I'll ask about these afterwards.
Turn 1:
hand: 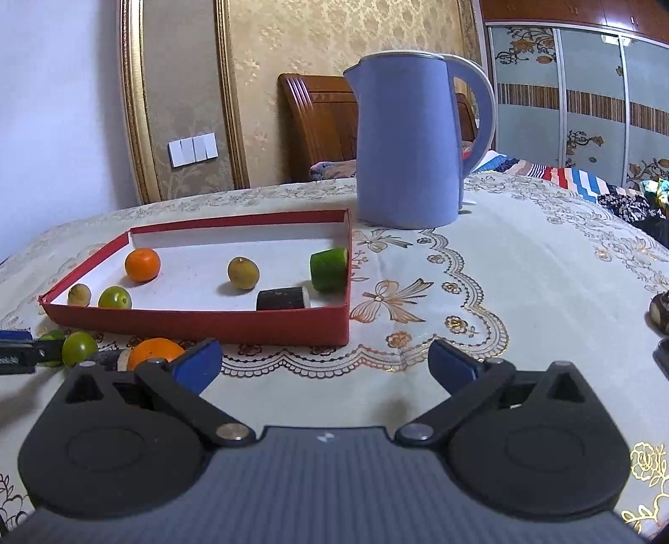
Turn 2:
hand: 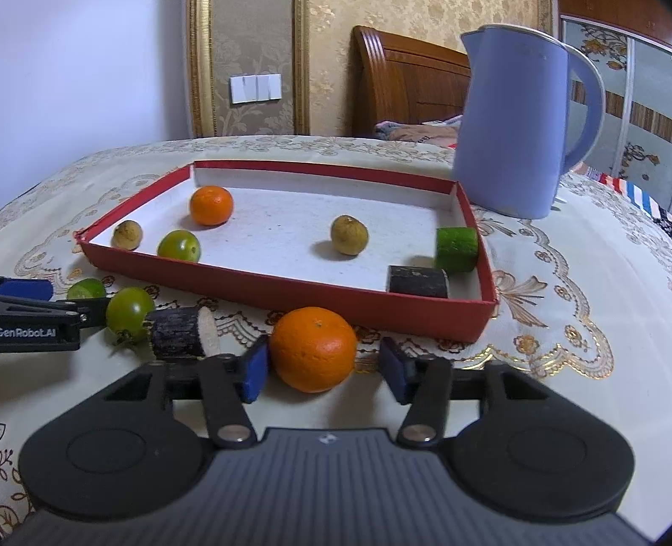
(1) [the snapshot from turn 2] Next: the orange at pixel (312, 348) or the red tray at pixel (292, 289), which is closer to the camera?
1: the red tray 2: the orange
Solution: 2
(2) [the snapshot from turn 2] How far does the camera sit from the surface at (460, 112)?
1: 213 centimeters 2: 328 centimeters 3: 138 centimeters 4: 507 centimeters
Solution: 3
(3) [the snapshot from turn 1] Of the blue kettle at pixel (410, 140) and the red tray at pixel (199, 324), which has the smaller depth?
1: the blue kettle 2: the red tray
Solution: 2
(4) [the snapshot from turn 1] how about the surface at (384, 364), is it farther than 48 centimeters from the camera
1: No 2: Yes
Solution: 1
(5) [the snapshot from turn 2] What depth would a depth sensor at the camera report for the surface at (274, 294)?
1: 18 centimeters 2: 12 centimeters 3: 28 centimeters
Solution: 1
